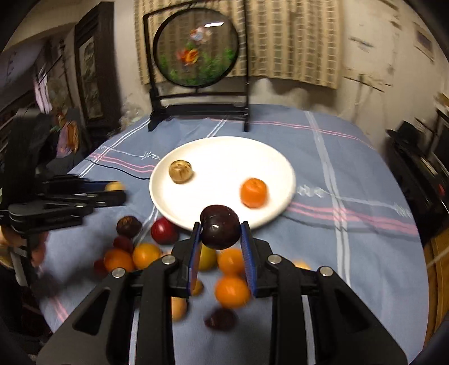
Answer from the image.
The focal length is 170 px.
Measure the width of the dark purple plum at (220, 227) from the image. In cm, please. About 2.6 centimetres, judging by the image.
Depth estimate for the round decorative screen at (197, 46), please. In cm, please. The round decorative screen at (197, 46) sits about 41.5 centimetres away.
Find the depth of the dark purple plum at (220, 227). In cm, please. Roughly 11.1 centimetres.
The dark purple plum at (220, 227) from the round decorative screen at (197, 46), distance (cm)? roughly 55.5 centimetres
